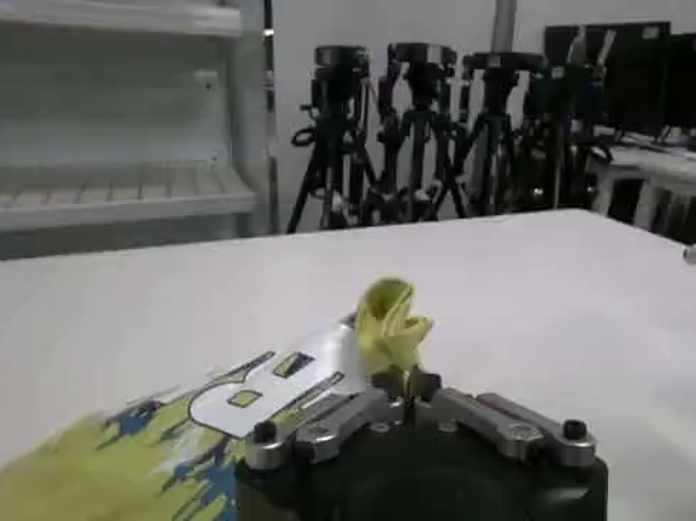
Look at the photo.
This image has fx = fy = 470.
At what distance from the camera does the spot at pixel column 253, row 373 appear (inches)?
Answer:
~14.1 inches
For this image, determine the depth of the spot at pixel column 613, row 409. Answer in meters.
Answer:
~0.323 meters
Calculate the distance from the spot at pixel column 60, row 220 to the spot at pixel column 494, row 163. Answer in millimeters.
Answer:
~1129 millimeters
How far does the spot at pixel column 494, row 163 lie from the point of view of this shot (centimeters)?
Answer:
~140.7 centimeters
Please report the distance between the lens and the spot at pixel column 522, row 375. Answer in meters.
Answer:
~0.360 meters
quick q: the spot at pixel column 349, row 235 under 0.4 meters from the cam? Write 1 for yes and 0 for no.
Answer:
0
